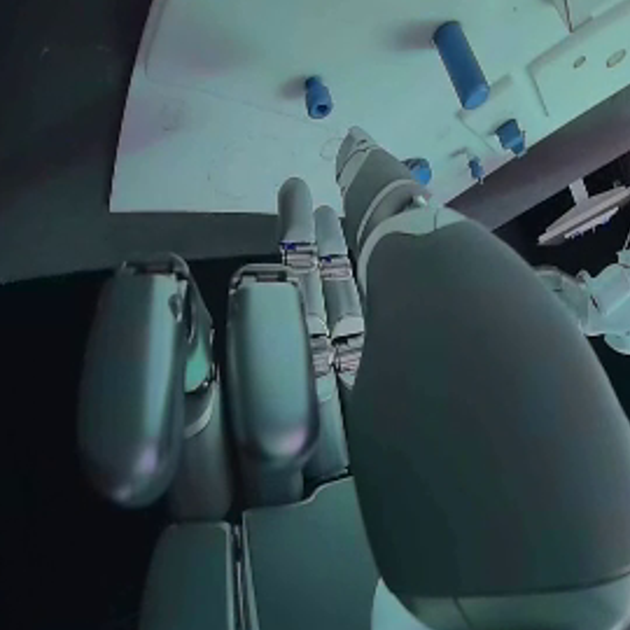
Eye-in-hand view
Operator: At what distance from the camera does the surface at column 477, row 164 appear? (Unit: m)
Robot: It's about 0.270 m away.
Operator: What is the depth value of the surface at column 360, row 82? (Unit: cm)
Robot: That's 16.7 cm.
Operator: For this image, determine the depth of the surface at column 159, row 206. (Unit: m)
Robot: It's about 0.219 m away.
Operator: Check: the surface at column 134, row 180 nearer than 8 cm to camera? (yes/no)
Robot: no
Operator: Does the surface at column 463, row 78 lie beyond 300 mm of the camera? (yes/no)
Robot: no
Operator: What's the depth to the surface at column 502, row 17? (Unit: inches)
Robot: Estimated at 5.1 in.
